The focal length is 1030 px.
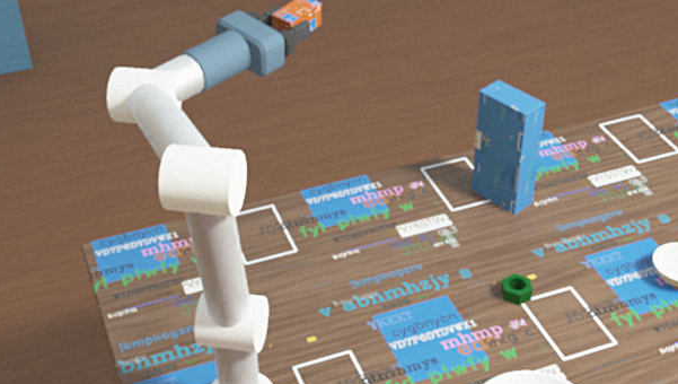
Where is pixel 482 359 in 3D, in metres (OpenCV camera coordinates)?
(0.185, 0.216, 1.334)

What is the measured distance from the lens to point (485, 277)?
4.779ft

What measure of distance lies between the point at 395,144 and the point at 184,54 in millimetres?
1555

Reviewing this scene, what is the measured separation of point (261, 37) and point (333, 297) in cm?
38.0

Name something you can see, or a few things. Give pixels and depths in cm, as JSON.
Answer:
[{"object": "box", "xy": [297, 14], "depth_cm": 133.7}, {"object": "nut", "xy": [513, 285], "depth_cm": 143.3}]

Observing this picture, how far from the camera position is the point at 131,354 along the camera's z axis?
1.350m

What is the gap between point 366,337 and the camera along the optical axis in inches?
53.86

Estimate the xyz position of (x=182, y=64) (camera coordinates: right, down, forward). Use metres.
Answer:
(-0.186, -0.151, 1.227)

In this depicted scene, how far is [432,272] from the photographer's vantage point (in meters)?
1.466

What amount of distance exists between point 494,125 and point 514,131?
0.038m

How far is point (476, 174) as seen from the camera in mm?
1590

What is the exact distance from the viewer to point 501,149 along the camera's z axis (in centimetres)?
152.3

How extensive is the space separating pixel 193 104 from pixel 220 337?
73.02 inches

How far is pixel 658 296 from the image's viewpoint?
1.421 meters

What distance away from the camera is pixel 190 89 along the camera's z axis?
4.041 ft
